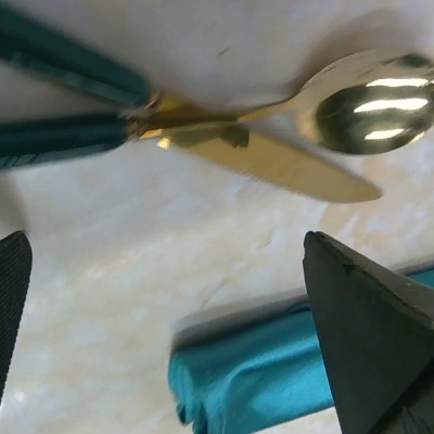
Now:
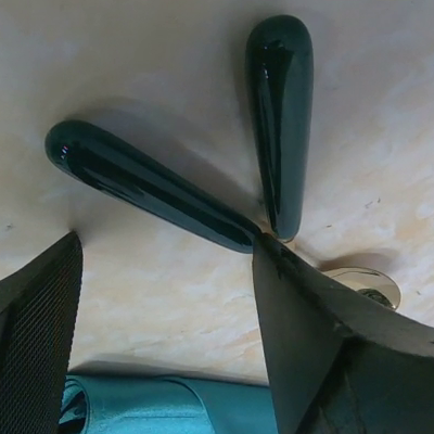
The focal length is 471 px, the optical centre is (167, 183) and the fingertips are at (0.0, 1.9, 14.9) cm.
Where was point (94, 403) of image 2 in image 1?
[198, 370]
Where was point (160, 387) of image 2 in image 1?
[278, 326]
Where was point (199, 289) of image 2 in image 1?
[182, 209]
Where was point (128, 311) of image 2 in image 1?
[141, 270]
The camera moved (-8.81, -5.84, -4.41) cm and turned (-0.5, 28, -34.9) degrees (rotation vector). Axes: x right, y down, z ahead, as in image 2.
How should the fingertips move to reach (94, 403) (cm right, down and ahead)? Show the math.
Match in image 1: (198, 370)
Lens distortion: small
With the camera's turn undone = (198, 370) rotated by (0.5, -28, 34.9) degrees = (-166, 300)
Parallax in x = -166 − 94 = -260 px
Pixels from centre = -166 − 167 = -333 px
Depth = (focal length × move right − pixels from centre × move ahead) ÷ parallax = (471 × (-8.81) − (-333) × (-4.41)) ÷ (-260) = (-4149.51 − 1468.53) ÷ (-260) = -5618.04 ÷ (-260) = 21.6 cm
Right of the camera = (x − centre x) × depth ÷ focal length = (94 − 167) × 21.6 ÷ 471 = -3.3 cm
Down from the camera = (y − centre y) × depth ÷ focal length = (403 − 183) × 21.6 ÷ 471 = 10.1 cm
From the fingertips = (right, down, depth) − fingertips = (-3.3, 10.1, 21.6) − (0.0, 1.9, 14.9) = (-3.3, 8.2, 6.7) cm
Would the fingertips close on that exact spot? no
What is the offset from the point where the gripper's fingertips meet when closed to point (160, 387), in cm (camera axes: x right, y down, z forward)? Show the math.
Match in image 1: (278, 326)
Lens distortion: small
With the camera's turn undone = (278, 326) rotated by (0.5, -28, 34.9) degrees = (-50, 297)
Parallax in x = -50 − 160 = -210 px
Pixels from centre = -50 − 167 = -217 px
Depth = (focal length × move right − pixels from centre × move ahead) ÷ parallax = (471 × (-8.81) − (-217) × (-4.41)) ÷ (-210) = (-4149.51 − 956.97) ÷ (-210) = -5106.48 ÷ (-210) = 24.3 cm
Right of the camera = (x − centre x) × depth ÷ focal length = (160 − 167) × 24.3 ÷ 471 = -0.4 cm
Down from the camera = (y − centre y) × depth ÷ focal length = (387 − 183) × 24.3 ÷ 471 = 10.5 cm
From the fingertips = (right, down, depth) − fingertips = (-0.4, 10.5, 24.3) − (0.0, 1.9, 14.9) = (-0.4, 8.6, 9.4) cm
Would the fingertips close on that exact spot? no
